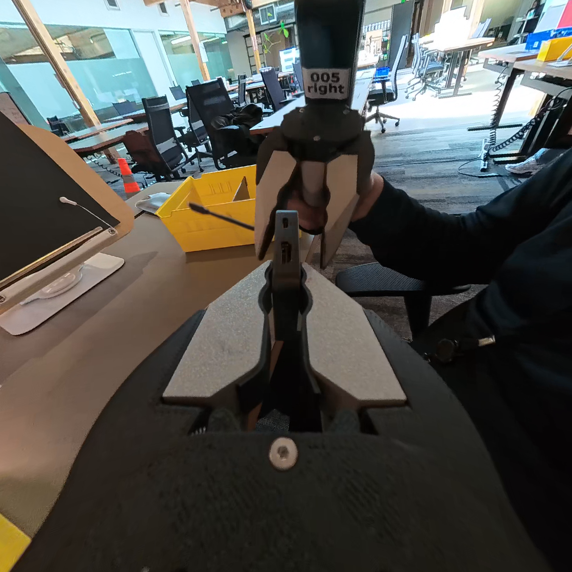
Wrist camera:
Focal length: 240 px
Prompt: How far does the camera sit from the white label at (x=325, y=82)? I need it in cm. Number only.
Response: 20.0

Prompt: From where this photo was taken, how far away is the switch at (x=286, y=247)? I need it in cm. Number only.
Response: 11.9

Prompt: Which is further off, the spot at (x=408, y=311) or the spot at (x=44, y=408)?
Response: spot at (x=408, y=311)

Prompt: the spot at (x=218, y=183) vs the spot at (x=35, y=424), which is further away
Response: spot at (x=218, y=183)

